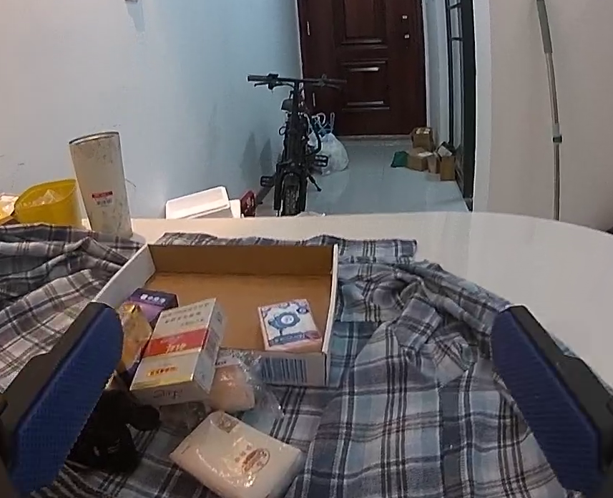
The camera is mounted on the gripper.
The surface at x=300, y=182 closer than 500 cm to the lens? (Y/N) Y
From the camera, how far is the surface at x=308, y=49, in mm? Approximately 3944 mm.
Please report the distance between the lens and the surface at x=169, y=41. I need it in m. 1.589 m, roughly.
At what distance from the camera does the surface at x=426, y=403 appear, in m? Roughly 0.320 m from the viewpoint.
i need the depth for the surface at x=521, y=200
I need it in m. Around 1.571 m.
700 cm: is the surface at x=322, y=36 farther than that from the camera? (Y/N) N
